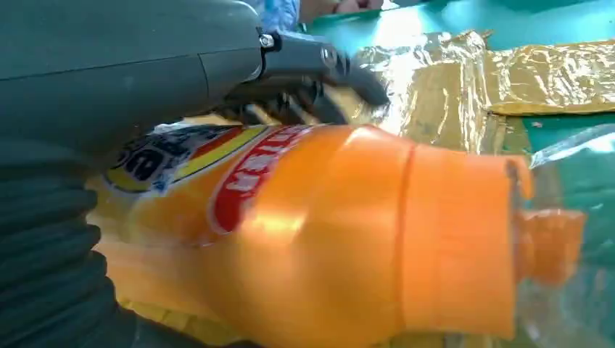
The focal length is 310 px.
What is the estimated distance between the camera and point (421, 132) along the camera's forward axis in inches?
8.76

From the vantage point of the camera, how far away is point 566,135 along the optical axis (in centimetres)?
18.5

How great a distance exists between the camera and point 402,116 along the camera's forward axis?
248mm

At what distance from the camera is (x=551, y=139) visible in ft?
0.609

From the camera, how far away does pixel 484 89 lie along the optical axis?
245 mm

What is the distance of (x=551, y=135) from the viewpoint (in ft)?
0.621

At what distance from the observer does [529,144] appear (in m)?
0.187

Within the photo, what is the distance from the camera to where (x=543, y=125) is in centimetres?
19.9
